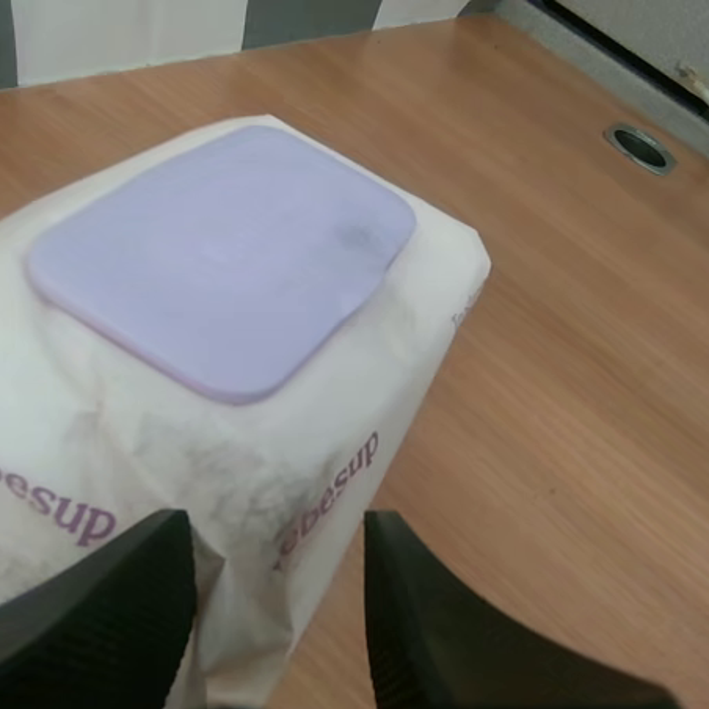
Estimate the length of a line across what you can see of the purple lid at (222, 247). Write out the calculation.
Real span ≈ 6.8 cm
Endpoints: (124, 185), (341, 322)
Apparent span = √((341 − 124)² + (322 − 185)²) = 257 px
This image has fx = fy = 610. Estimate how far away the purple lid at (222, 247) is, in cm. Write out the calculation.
Depth = focal length × real span ÷ apparent span = 610 × 6.8 ÷ 257 = 16.1 cm
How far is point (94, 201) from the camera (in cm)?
15.6
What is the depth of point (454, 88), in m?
0.47
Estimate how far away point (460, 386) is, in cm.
26.9
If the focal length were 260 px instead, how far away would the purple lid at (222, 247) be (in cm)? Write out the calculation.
Depth = focal length × real span ÷ apparent span = 260 × 6.8 ÷ 257 = 6.9 cm
